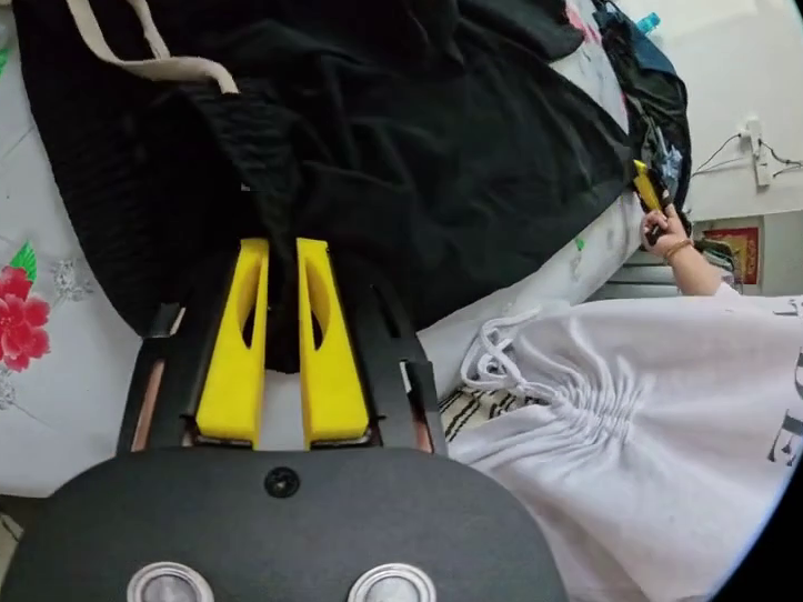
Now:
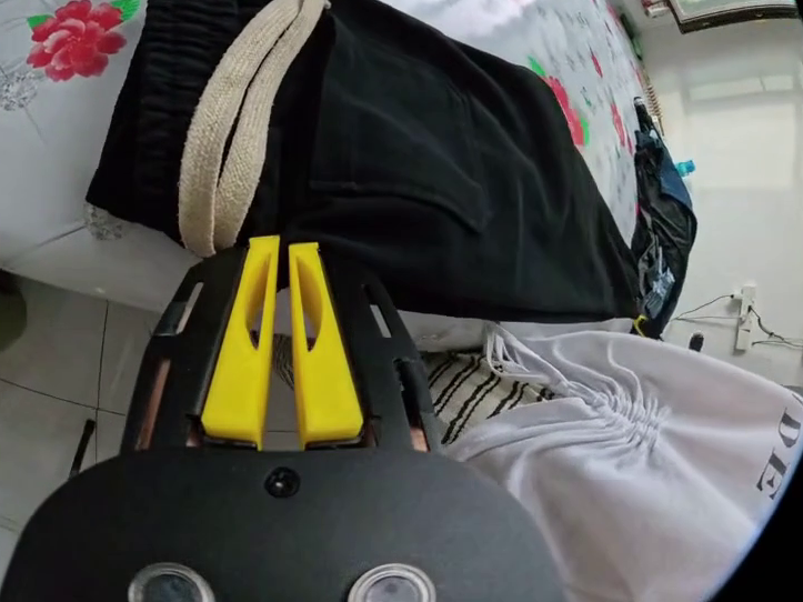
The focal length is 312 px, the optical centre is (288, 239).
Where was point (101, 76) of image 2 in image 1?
[51, 350]
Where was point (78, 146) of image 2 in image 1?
[76, 420]
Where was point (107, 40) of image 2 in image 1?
[32, 310]
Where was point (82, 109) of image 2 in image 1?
[62, 387]
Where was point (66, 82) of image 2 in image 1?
[28, 370]
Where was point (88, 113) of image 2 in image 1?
[65, 391]
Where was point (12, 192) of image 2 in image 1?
[54, 465]
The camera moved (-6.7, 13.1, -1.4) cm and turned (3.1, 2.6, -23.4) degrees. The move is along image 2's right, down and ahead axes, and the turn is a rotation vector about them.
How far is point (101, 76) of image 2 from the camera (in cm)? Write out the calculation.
Match in image 1: (51, 350)
Lens distortion: too large to triangulate
Estimated depth ≈ 18.2 cm
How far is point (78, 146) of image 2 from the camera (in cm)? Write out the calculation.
Match in image 1: (76, 420)
Lens distortion: too large to triangulate
Estimated depth ≈ 17.6 cm
